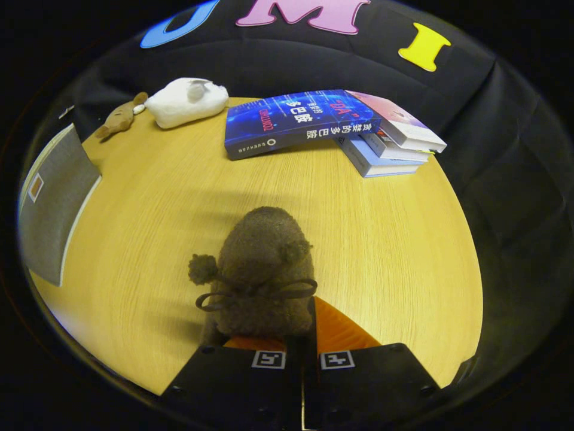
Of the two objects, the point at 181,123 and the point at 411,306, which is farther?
the point at 181,123

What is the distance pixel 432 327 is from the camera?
0.549 feet

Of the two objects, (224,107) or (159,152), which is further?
(224,107)

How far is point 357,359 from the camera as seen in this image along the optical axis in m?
0.06

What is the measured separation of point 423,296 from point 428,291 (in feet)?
0.04

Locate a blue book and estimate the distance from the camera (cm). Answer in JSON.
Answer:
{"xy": [298, 123], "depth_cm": 27.7}

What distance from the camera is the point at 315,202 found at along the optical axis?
0.894 ft

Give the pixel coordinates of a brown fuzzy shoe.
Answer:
(265, 269)

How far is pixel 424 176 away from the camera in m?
0.34

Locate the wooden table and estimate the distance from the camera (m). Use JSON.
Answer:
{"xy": [396, 239], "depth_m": 0.248}

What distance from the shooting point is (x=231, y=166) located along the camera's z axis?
0.30 m

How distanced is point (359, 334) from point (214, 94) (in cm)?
49.1

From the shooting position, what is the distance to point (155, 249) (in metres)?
0.21

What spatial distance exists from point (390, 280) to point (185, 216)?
11.21 inches

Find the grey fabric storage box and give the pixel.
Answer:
(52, 203)

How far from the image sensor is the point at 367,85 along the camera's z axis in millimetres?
453

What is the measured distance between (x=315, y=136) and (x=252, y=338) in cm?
30.7

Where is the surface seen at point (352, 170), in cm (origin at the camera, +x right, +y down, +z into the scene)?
(11.2, -9.0, 31.9)

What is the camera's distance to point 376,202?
0.28 m

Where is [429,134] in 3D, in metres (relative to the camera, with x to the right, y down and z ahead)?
(0.282, -0.196, 0.288)

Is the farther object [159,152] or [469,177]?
[469,177]
